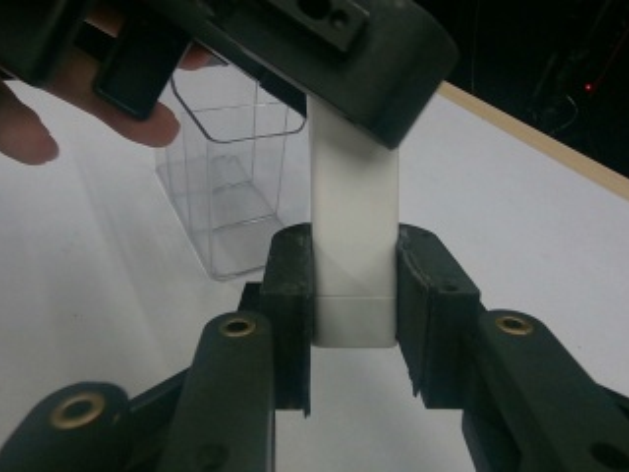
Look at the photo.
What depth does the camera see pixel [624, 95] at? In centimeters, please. 141.1cm
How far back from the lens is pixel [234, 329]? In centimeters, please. 6.9cm
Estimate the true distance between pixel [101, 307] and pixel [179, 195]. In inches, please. 3.0in
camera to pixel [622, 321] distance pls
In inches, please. 9.9in
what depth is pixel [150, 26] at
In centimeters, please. 13.5cm
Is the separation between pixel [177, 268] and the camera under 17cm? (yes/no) no
